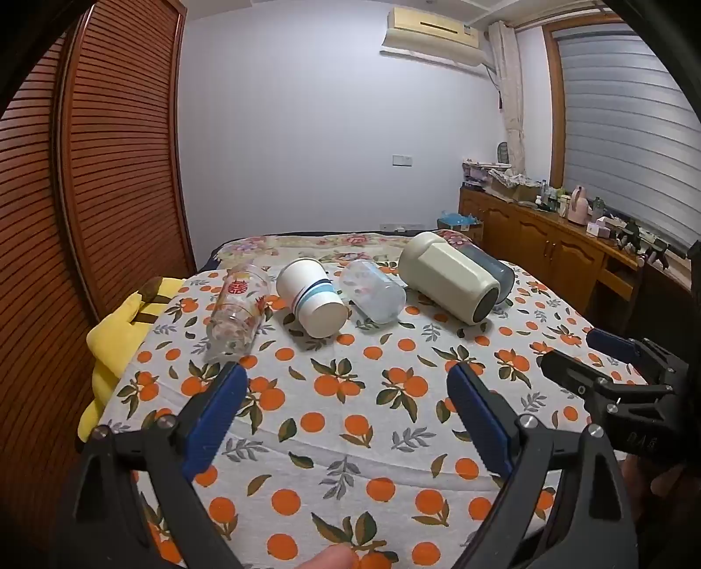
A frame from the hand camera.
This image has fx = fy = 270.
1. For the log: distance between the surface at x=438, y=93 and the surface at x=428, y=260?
228.9 cm
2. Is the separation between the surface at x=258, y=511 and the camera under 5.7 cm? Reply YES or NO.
NO
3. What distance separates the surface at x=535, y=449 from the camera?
5.0 cm
